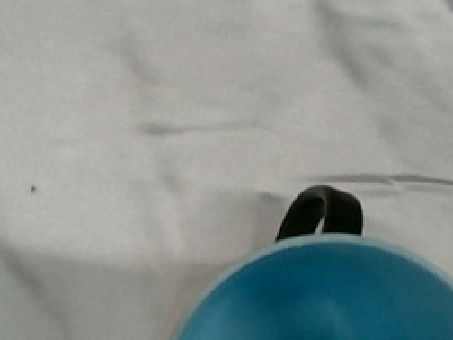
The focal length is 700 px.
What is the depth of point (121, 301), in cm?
31.8
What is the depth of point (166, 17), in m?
0.335
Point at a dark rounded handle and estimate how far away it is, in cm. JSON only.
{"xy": [329, 205], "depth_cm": 30.0}
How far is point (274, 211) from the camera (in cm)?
33.5
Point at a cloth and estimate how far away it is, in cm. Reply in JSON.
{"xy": [6, 35], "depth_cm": 31.9}
